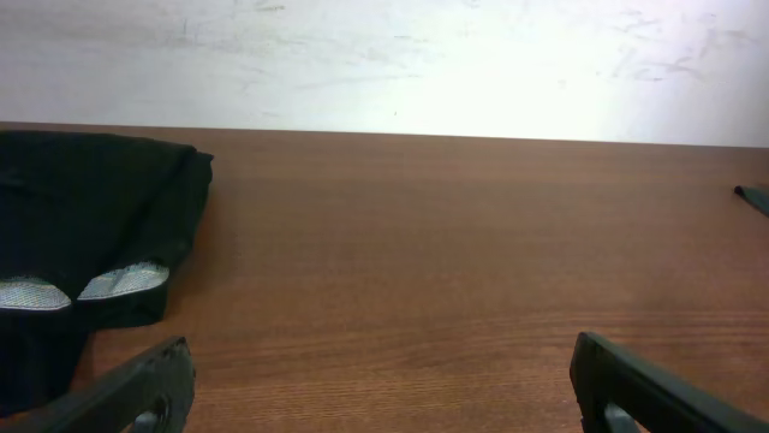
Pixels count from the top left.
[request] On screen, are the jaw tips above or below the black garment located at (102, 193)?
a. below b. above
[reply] a
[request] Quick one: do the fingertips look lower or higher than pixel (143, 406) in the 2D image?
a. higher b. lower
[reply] a
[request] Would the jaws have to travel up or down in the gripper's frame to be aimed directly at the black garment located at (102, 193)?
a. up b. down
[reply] b
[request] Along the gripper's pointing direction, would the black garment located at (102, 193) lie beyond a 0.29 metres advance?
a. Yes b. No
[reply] b
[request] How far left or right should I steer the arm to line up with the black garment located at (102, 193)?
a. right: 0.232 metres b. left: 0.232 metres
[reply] b
